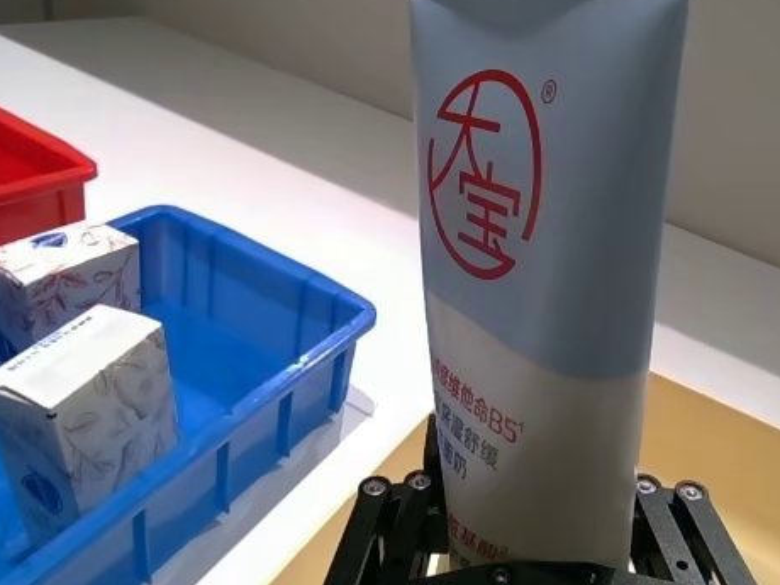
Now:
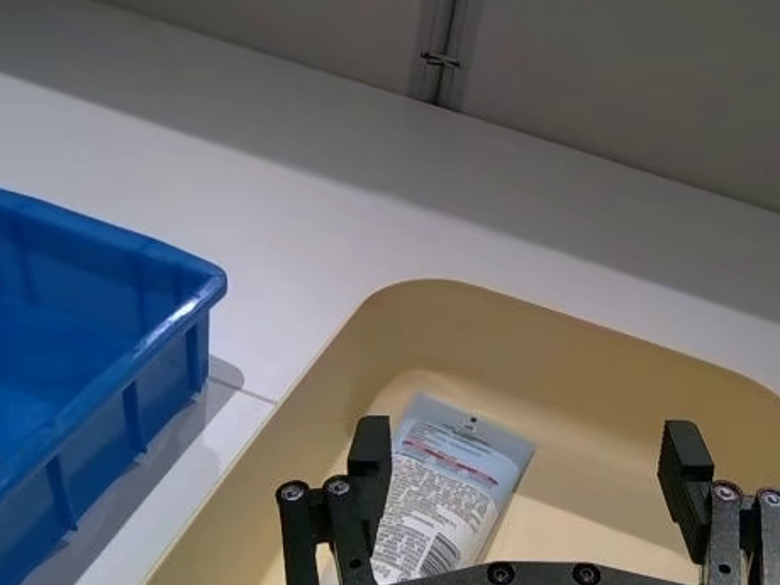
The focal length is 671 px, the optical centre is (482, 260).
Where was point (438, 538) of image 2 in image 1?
hidden
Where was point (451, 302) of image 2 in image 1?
hidden
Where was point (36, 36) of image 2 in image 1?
[232, 96]
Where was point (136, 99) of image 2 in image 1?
[306, 154]
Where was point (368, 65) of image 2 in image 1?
hidden
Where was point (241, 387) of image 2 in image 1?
[371, 415]
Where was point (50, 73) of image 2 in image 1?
[239, 127]
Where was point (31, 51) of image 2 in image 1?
[227, 108]
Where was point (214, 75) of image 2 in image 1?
[372, 138]
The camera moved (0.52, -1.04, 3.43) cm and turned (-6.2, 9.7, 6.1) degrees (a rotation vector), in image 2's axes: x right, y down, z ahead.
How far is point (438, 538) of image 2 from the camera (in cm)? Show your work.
In image 1: hidden, so can't triangulate
Depth by eye ≈ 28.6 cm
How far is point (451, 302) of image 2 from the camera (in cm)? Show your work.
In image 1: hidden, so can't triangulate
Depth by eye ≈ 37.6 cm
